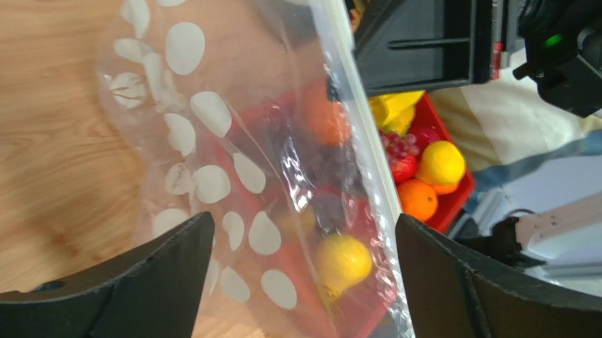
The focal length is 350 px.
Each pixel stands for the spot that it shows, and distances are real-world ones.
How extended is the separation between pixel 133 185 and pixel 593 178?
35.76 inches

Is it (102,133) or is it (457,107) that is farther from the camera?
(457,107)

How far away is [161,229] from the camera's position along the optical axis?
36.8 centimetres

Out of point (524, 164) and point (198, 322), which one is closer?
point (198, 322)

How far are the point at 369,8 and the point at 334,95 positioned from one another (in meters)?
0.050

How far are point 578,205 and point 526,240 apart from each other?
3.56 inches

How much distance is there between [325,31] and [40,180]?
310 millimetres

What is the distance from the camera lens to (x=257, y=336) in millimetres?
399

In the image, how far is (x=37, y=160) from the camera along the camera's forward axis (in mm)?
330

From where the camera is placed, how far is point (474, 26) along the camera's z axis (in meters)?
0.184

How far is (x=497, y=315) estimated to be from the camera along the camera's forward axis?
70mm

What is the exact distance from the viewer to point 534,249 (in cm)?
52.2

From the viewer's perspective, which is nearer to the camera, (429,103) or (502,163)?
(429,103)

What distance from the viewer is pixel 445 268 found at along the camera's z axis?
0.315 feet

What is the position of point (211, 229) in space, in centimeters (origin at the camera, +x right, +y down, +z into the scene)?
(-3.7, 2.5, 14.6)

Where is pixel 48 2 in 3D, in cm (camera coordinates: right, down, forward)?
(-27.1, -17.9, 38.0)

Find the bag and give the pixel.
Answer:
[224,167]

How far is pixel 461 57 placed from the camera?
0.189 metres
